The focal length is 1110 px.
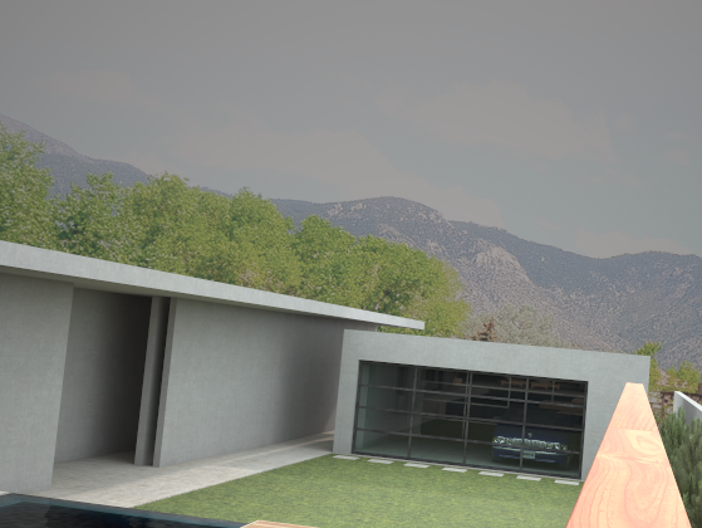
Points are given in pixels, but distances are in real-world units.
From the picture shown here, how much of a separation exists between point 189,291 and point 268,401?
9.03m

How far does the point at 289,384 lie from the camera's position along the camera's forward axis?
26573 millimetres

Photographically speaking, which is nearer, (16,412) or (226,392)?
(16,412)

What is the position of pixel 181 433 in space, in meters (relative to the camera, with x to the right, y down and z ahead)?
(-3.08, 3.09, 20.49)

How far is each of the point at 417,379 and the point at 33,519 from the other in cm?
1506

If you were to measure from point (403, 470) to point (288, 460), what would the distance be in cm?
236

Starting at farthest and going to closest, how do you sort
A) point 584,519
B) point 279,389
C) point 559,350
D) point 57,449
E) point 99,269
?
point 279,389, point 559,350, point 57,449, point 99,269, point 584,519

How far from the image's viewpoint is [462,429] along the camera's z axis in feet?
80.4

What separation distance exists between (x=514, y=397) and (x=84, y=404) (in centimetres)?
936

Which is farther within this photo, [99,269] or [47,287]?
[47,287]

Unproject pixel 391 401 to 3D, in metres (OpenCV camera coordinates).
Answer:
(0.91, 3.09, 24.96)

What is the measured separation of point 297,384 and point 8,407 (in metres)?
12.8

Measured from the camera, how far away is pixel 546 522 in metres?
17.1

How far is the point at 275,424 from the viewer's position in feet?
84.6

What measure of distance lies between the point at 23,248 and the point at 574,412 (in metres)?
14.9

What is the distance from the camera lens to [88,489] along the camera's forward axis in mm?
16373

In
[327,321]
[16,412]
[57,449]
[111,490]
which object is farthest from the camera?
[327,321]

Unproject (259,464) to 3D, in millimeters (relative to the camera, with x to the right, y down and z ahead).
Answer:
(-1745, 3841, 21433)

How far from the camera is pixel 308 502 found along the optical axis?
17104mm

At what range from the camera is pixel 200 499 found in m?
16.4

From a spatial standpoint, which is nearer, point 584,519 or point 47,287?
point 584,519

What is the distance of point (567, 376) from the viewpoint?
941 inches

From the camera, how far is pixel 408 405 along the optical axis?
2486cm
